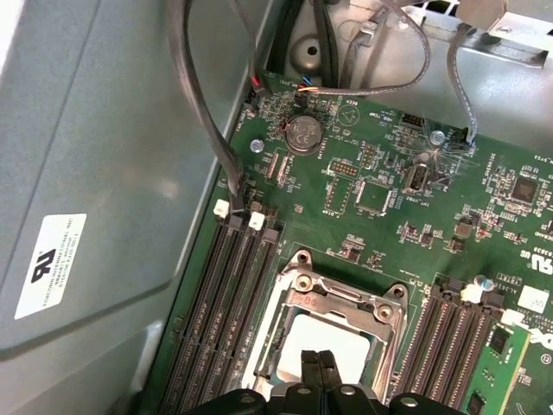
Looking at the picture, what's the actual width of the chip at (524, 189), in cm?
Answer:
I'd put it at 1.1 centimeters.
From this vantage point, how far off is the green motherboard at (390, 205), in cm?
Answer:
Around 18.3 centimeters.
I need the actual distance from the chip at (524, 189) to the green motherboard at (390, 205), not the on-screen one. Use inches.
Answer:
About 2.7 inches, straight-line.
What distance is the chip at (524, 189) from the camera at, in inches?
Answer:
The depth is 7.0 inches.
